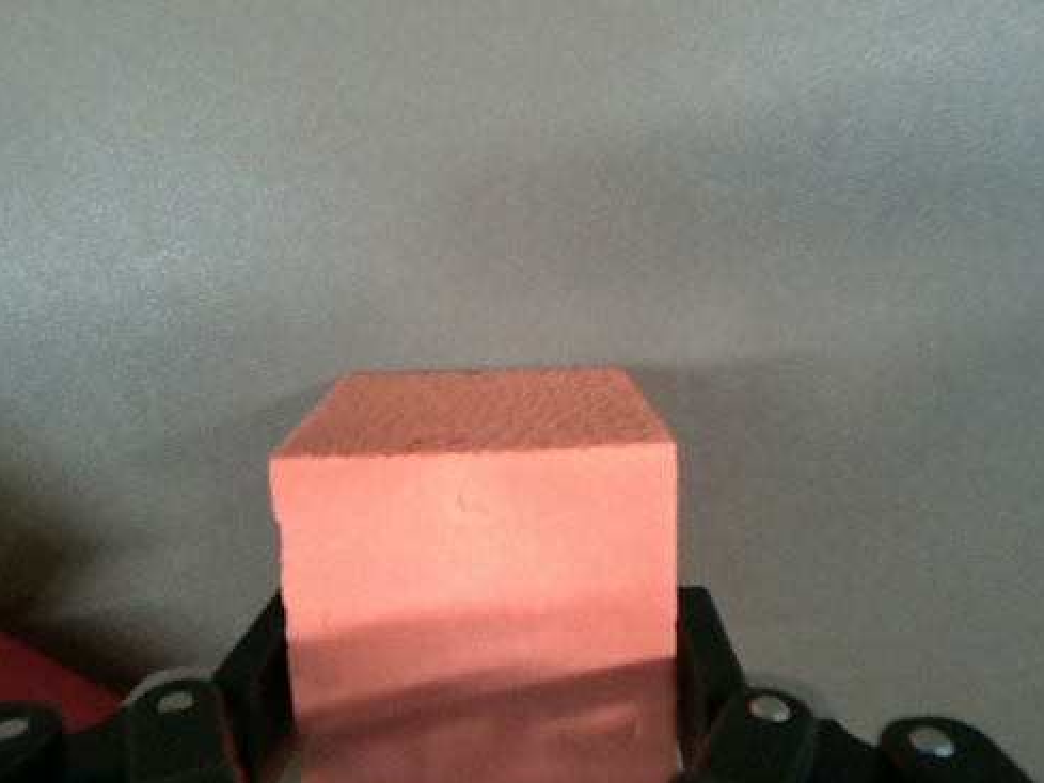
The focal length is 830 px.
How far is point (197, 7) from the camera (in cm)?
16.3
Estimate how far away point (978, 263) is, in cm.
17.9
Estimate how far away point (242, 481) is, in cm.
17.7
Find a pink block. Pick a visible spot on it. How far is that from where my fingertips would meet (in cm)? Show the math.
Where the fingertips would meet: pixel (494, 646), depth ≈ 16.4 cm
Pink block: pixel (481, 521), depth ≈ 11.8 cm
Ahead = object depth - fingertip depth = 11.8 - 16.4 = -4.6 cm
Right of the fingertips ≈ 0.1 cm
Down from the fingertips ≈ -3.5 cm
Distance = √(ahead² + right² + down²) = √((-4.6)² + 0.1² + (-3.5)²) = 5.8 cm
